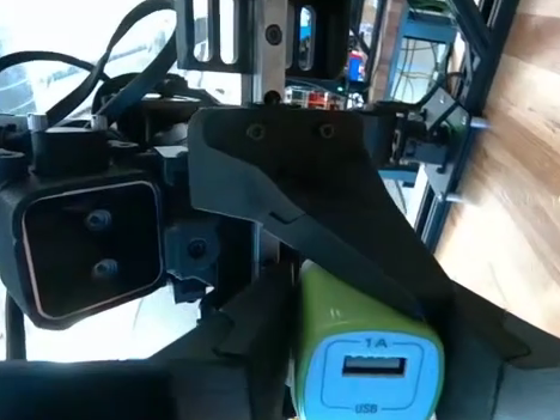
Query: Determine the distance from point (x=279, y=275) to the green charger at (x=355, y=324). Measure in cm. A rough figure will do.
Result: Somewhere around 3 cm.
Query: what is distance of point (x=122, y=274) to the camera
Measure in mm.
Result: Point (x=122, y=274) sits about 141 mm away.
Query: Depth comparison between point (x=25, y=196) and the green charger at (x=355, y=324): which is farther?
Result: Point (x=25, y=196), I'd say.
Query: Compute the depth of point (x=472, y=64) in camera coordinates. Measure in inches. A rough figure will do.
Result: 17 in.
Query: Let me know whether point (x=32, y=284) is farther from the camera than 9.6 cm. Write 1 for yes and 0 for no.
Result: 1
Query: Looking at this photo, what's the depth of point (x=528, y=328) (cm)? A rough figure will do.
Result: The depth is 6 cm.
